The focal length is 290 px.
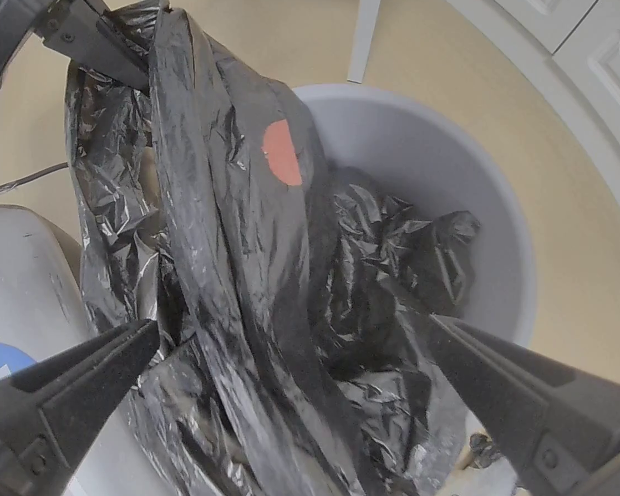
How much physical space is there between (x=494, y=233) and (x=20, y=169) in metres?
0.744

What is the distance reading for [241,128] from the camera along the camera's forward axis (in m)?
0.108

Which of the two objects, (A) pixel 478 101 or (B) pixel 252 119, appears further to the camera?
(A) pixel 478 101

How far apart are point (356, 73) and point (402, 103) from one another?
0.301 meters

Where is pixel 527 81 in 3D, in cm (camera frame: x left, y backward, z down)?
(-44.1, -42.6, -29.8)

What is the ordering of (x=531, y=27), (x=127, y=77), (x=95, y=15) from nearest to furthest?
(x=95, y=15), (x=127, y=77), (x=531, y=27)

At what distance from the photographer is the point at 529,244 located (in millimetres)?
150

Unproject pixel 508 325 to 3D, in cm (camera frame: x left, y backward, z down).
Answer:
(-11.6, -15.4, 5.0)

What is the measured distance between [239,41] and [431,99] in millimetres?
372

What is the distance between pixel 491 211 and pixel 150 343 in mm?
191

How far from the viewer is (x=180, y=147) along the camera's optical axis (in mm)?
88

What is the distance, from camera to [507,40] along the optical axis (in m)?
0.401

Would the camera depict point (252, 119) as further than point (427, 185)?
No

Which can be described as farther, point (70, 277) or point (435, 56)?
point (435, 56)

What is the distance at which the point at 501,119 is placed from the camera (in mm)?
418

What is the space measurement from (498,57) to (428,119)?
0.501 meters

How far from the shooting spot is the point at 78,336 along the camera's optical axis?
15.6cm

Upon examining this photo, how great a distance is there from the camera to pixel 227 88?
0.358ft

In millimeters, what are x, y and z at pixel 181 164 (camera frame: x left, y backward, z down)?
(43, -88, -27)

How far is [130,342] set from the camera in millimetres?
76

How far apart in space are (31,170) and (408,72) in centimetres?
74.5

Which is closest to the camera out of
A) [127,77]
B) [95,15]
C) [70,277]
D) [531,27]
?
[95,15]

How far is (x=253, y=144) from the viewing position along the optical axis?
0.111 meters
